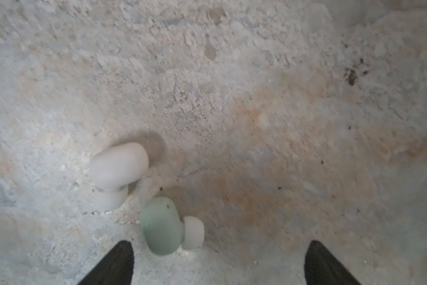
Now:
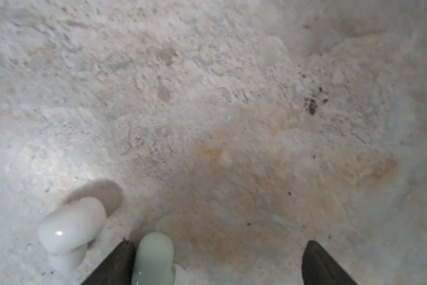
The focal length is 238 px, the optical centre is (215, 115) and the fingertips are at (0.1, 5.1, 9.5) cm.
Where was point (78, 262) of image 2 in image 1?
[118, 205]
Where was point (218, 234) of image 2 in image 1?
[249, 194]
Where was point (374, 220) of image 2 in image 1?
[404, 199]
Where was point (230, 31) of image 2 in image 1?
out of view
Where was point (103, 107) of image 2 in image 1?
[153, 59]
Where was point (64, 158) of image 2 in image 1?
[113, 105]
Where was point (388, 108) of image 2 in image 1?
out of view
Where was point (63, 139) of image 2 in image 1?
[114, 87]
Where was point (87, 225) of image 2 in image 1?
[131, 168]
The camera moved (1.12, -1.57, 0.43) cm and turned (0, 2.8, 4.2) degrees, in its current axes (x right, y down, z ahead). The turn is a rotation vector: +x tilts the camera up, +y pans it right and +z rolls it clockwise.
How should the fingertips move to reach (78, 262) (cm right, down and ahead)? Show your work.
Same point in image 1: (118, 205)
Lens distortion: small
Without the rotation = (118, 205) rotated by (0, -2.8, -4.2) degrees = (111, 214)
Shift in y = 214 - 262 = -48 px
Pixels from centre = 214 - 115 = 99 px
Depth = (focal length * move down - pixels from centre * move ahead) / shift = (238 * (-1.57) - 99 * 0.43) / (-48) = (-373.66 - 42.57) / (-48) = -416.23 / (-48) = 8.7 cm
Right of the camera: about -5.0 cm
Down from the camera: about 5.0 cm
Offset = (right, down, depth) - fingertips = (-5.0, 5.0, 8.7) - (0.1, 5.1, 9.5) = (-5.1, -0.1, -0.8) cm
If I closed now, would that point be between the fingertips? no
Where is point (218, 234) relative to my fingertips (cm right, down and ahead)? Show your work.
Same point in image 1: (249, 194)
Lens distortion: small
Without the rotation = (249, 194) rotated by (0, -2.8, -4.2) degrees = (243, 191)
Shift in y = 191 - 234 = -43 px
Pixels from centre = 191 - 115 = 76 px
Depth = (focal length * move down - pixels from centre * move ahead) / shift = (238 * (-1.57) - 76 * 0.43) / (-43) = (-373.66 - 32.68) / (-43) = -406.34 / (-43) = 9.4 cm
Right of the camera: about 0.1 cm
Down from the camera: about 4.4 cm
Offset = (right, down, depth) - fingertips = (0.1, 4.4, 9.4) - (0.1, 5.1, 9.5) = (0.0, -0.7, -0.1) cm
If I closed now, would that point be between the fingertips? yes
